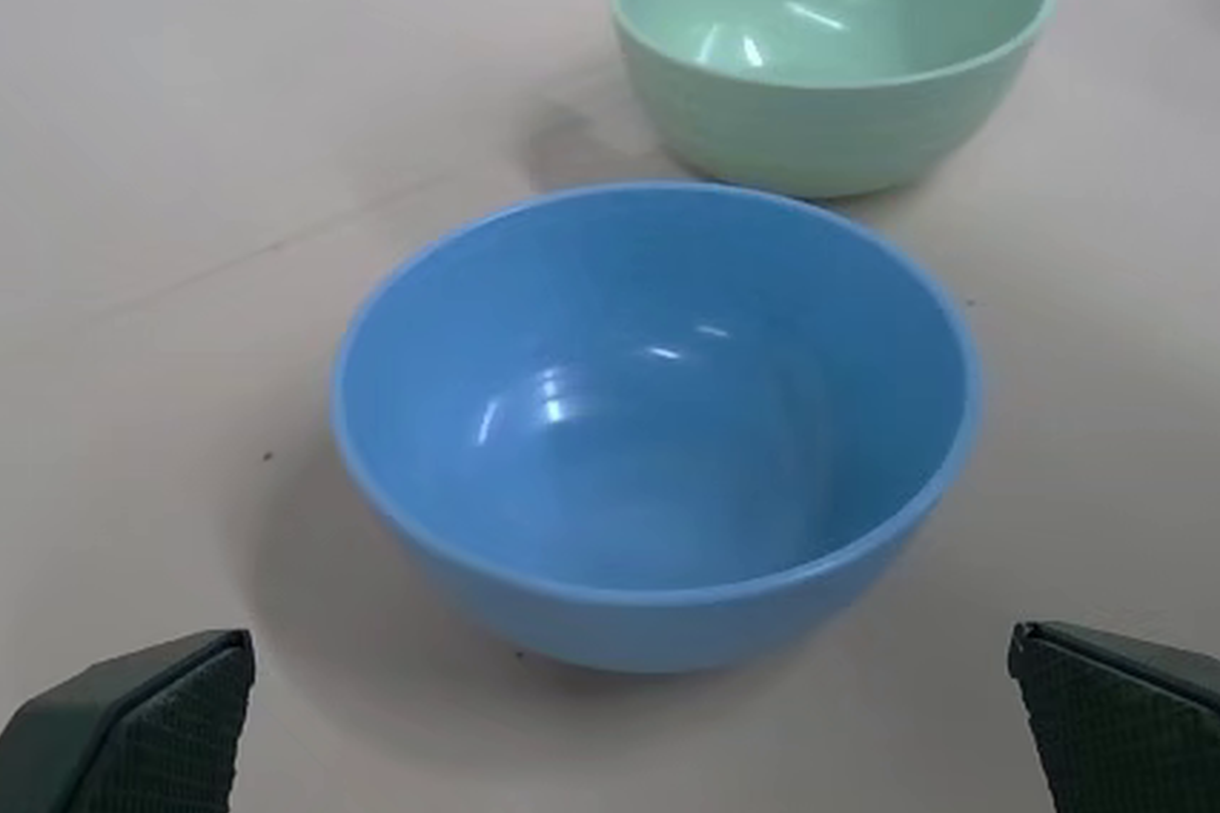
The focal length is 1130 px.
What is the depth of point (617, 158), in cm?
38.2
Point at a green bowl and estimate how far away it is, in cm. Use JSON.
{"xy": [826, 47], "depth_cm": 39.0}
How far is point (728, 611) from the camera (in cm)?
18.3
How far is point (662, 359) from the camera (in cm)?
28.0
